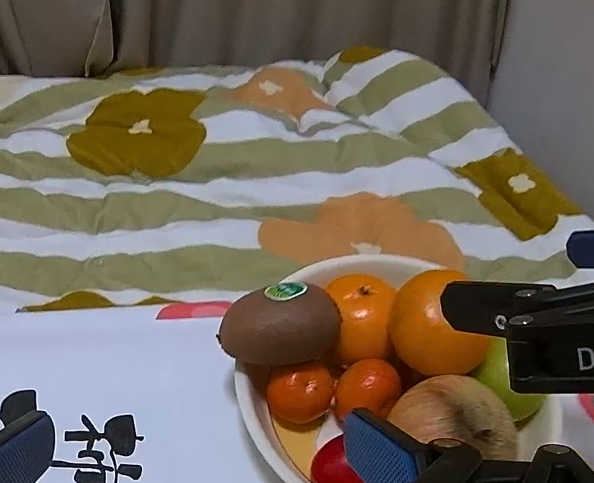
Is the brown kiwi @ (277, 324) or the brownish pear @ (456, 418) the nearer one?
The brownish pear, I think.
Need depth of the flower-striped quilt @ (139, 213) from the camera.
Close to 72.6 cm.
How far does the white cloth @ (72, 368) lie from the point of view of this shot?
29.2 cm from the camera.
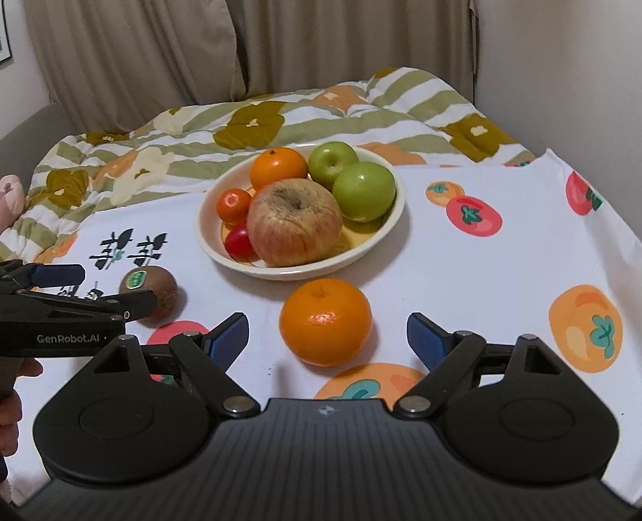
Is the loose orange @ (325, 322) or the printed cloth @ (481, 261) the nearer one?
The loose orange, I think.
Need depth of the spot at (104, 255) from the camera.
Close to 30.4 cm.
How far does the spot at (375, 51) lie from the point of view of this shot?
110.7 cm from the camera.
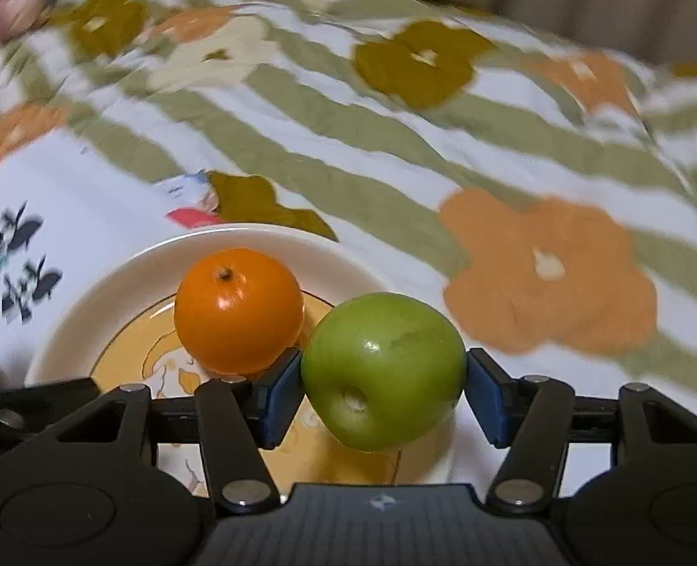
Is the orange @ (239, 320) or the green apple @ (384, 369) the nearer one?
The green apple, I think.
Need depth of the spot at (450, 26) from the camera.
Close to 78.1 cm.
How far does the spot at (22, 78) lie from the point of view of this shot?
75.8 cm from the camera.
